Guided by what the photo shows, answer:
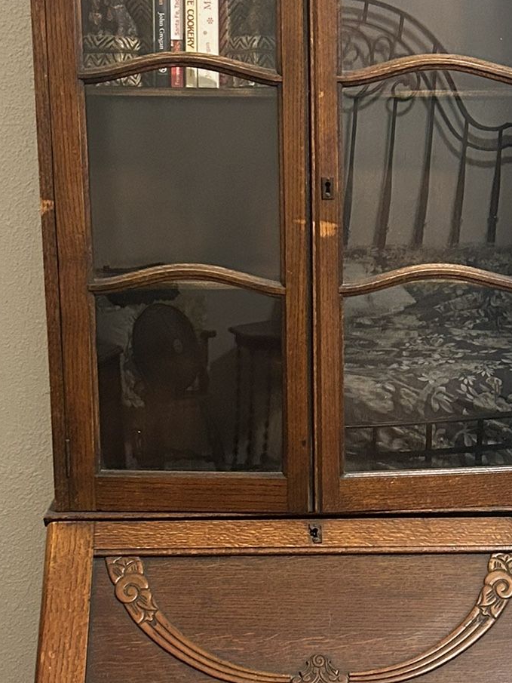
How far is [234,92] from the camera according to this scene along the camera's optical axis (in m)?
1.60

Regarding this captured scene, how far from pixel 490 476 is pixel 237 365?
1.22ft

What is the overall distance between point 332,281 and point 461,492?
0.33m

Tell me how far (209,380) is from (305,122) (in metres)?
0.36

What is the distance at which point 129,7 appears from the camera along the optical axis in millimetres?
1593

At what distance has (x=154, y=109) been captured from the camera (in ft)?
5.29

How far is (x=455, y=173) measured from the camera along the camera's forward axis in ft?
5.27

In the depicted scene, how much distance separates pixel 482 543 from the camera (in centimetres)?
161

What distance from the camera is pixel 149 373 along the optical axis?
5.35 feet

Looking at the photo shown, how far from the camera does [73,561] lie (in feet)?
5.31

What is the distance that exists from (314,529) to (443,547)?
18cm

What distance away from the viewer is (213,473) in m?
1.63

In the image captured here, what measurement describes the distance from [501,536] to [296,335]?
39 centimetres

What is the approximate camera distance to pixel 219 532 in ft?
5.35

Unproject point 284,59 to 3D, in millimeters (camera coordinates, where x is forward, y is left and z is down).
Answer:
(1571, -38, -352)

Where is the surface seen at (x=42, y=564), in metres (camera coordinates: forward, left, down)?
(1.88, 0.33, 0.34)

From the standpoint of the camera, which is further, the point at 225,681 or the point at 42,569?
the point at 42,569

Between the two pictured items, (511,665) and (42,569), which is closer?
(511,665)

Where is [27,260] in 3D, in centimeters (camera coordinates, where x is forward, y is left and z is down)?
(185, 34, -12)

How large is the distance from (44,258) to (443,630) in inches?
27.8
